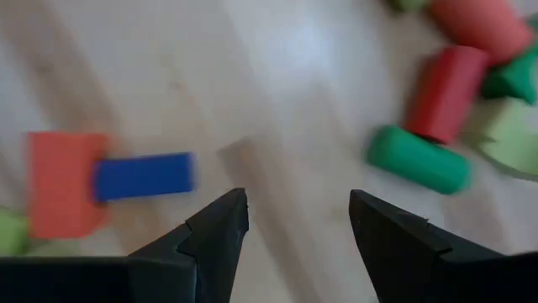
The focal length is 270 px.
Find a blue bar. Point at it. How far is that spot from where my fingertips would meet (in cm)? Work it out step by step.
Where the fingertips would meet: pixel (300, 199), depth ≈ 10.9 cm
Blue bar: pixel (144, 176), depth ≈ 16.6 cm
Forward = object depth - fingertip depth = 16.6 - 10.9 = 5.7 cm
Right of the fingertips ≈ -9.0 cm
Down from the fingertips ≈ -0.4 cm
Total distance = √(forward² + right² + down²) = √(5.7² + (-9.0)² + (-0.4)²) = 10.7 cm
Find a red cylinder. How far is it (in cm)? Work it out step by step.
Pixel: (445, 93)
Opposite edges: (428, 138), (464, 47)
Apparent span = √((464 - 428)² + (138 - 47)²) = 98 px
Actual span ≈ 6.0 cm
Depth = focal length × actual span / apparent span = 270 × 6.0 / 98 = 16.5 cm
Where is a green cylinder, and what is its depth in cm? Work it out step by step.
Pixel: (418, 160)
Opposite edges: (410, 181), (427, 141)
Apparent span = √((427 - 410)² + (181 - 141)²) = 43 px
Actual span ≈ 2.7 cm
Depth = focal length × actual span / apparent span = 270 × 2.7 / 43 = 17.0 cm
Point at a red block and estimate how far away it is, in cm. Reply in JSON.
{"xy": [58, 183], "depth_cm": 14.9}
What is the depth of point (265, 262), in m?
0.197
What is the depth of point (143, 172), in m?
0.165
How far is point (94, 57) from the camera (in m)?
0.171
